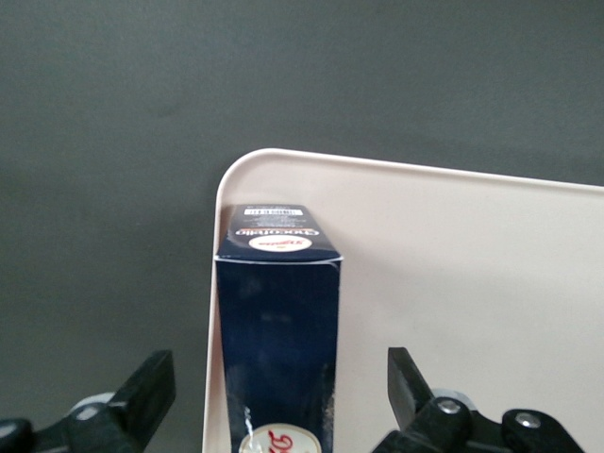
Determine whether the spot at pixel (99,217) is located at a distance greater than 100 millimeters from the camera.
Yes.
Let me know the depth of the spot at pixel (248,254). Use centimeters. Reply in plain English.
The distance between the lens and the spot at pixel (248,254) is 12.7 centimeters.
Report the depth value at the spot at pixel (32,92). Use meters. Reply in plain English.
The spot at pixel (32,92) appears at a camera distance of 0.217 meters.
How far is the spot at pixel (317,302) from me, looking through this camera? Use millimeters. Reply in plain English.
Along the camera's viewing axis, the spot at pixel (317,302) is 125 millimeters out.
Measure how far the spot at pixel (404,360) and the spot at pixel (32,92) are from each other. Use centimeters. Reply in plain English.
A straight line from the spot at pixel (404,360) to the spot at pixel (32,92) would be 25.2 centimeters long.
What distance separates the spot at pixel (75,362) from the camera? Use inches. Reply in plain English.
From the viewpoint of this photo, the spot at pixel (75,362) is 10.0 inches away.
